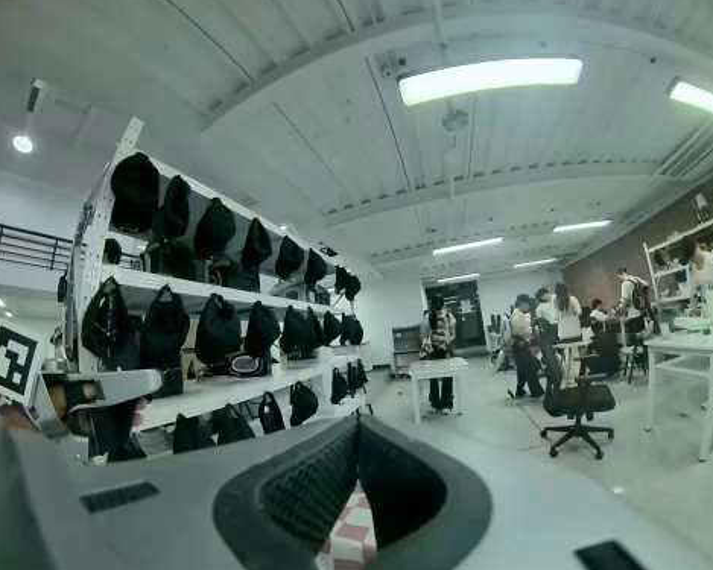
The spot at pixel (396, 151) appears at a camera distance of 208 centimetres.
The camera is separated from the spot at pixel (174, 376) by 68 centimetres.
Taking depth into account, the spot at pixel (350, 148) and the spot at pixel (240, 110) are 103 centimetres apart.
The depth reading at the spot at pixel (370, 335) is 511 centimetres.
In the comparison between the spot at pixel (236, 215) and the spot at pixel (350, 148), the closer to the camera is the spot at pixel (236, 215).
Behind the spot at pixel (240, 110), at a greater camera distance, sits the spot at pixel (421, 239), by 303 centimetres.
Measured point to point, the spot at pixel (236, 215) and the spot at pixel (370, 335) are 445 centimetres apart.
